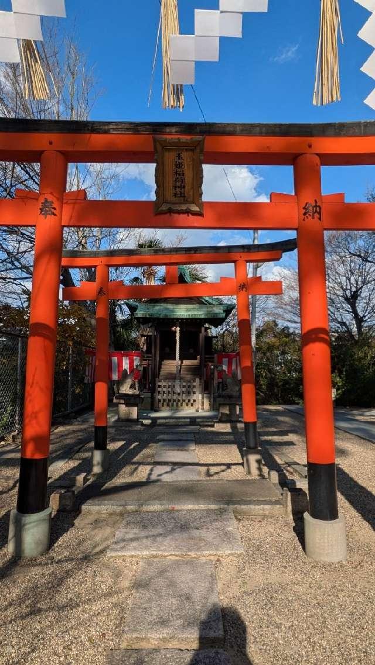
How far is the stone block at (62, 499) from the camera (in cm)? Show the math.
Endpoints: (49, 501), (76, 501)
Real size ≈ 29.8 cm
Size in pixels = 76 − 49 = 27 px
Focal length ≈ 360 px
Depth = focal length × real size / size in pixels = 360 × 29.8 / 27 = 397.3 cm
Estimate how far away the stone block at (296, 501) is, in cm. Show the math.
Endpoints: (293, 488), (293, 518)
Real size ≈ 34.8 cm
Size in pixels = 518 − 488 = 30 px
Depth = focal length × real size / size in pixels = 360 × 34.8 / 30 = 417.6 cm
